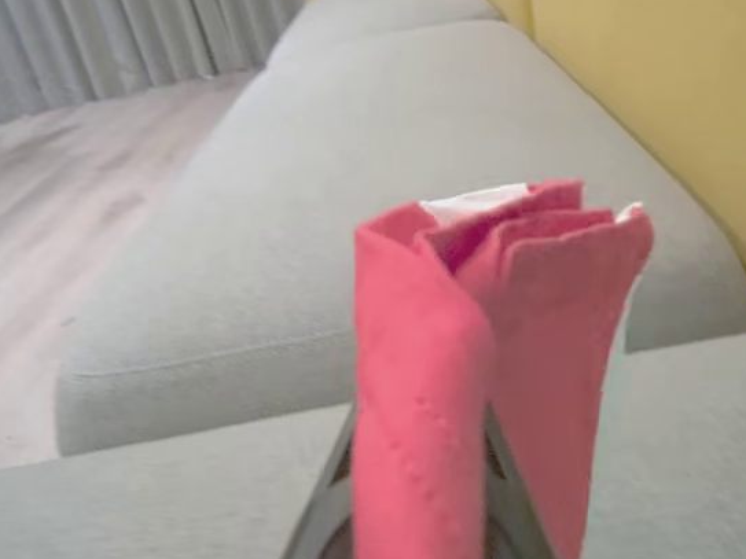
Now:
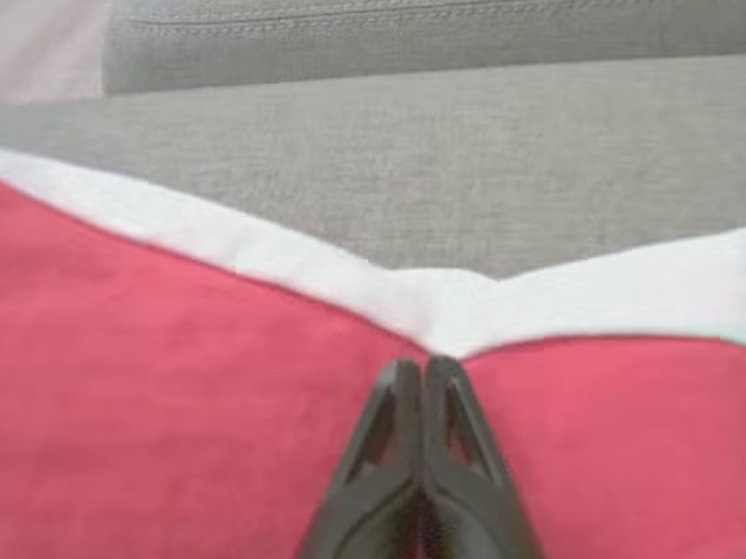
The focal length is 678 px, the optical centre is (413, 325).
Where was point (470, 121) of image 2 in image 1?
[291, 485]
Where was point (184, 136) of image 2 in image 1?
[101, 518]
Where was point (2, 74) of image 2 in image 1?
out of view
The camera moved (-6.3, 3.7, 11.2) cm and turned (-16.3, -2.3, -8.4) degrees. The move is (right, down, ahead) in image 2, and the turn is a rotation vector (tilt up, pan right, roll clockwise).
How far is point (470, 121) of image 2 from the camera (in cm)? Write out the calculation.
Same point in image 1: (291, 485)
Lens distortion: small
Without the rotation = (291, 485) rotated by (16.3, 2.3, 8.4) degrees = (314, 273)
Disparity in x = 314 − 470 = -156 px
Pixels from centre = 314 − 413 = -99 px
Depth = (focal length × move right − pixels from centre × move ahead) / disparity = (678 × (-6.3) − (-99) × 11.2) / (-156) = (-4271.4 − (-1108.8)) / (-156) = -3162.6 / (-156) = 20.3 cm
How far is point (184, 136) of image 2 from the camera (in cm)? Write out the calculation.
Same point in image 1: (101, 518)
Lens distortion: small
Without the rotation = (101, 518) rotated by (16.3, 2.3, 8.4) degrees = (132, 276)
Disparity in y = 276 − 136 = 140 px
Pixels from centre = 276 − 325 = -49 px
Depth = (focal length × move down − pixels from centre × move ahead) / disparity = (678 × 3.7 − (-49) × 11.2) / 140 = (2508.6 − (-548.8)) / 140 = 3057.4 / 140 = 21.8 cm
